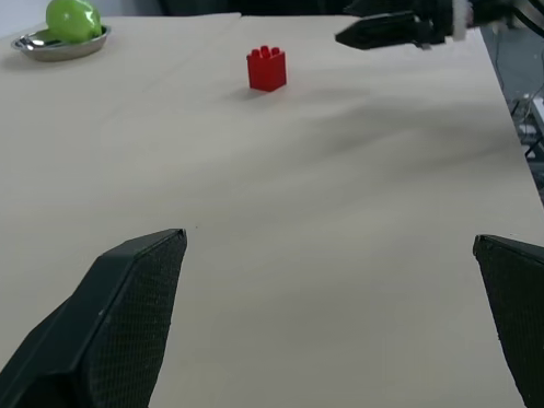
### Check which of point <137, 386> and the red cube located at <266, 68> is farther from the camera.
It's the red cube located at <266, 68>.

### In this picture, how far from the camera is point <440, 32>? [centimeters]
It's roughly 38.3 centimeters from the lens.

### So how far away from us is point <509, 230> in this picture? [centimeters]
Depth: 26.3 centimeters.

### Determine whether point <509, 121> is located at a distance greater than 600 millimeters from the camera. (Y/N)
N

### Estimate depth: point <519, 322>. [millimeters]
79 millimeters from the camera.

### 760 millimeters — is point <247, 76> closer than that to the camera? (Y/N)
Y

